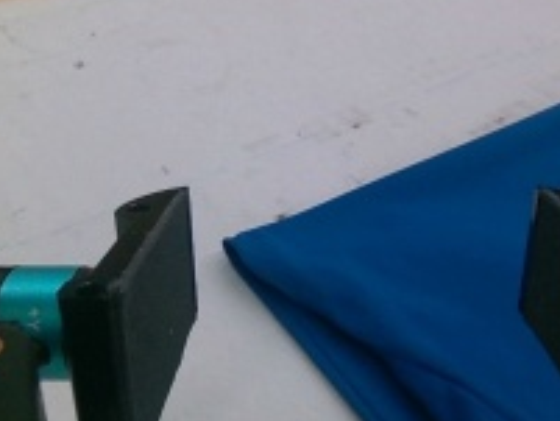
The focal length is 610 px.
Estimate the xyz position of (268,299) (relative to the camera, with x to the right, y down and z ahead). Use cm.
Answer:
(-0.4, 3.2, 21.5)

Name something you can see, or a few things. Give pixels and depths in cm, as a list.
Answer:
- shirt (491, 294): 21.8 cm

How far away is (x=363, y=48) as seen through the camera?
1.155 feet

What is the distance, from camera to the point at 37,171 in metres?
0.26

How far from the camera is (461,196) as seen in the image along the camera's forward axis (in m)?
0.26

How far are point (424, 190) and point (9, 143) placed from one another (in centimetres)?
18.5

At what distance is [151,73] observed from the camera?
32.2 cm

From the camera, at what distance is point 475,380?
0.19 meters

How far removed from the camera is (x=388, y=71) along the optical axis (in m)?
0.34

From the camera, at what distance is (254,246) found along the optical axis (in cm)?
22.2

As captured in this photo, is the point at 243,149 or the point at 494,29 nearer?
the point at 243,149

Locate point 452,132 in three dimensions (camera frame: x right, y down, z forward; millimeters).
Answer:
(86, -38, 296)

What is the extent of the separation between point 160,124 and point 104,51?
76mm

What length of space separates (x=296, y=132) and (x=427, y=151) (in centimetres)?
6.3

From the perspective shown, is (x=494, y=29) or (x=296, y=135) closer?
(x=296, y=135)

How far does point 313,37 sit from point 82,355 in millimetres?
311

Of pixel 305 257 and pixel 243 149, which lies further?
pixel 243 149

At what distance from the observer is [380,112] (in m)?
0.30
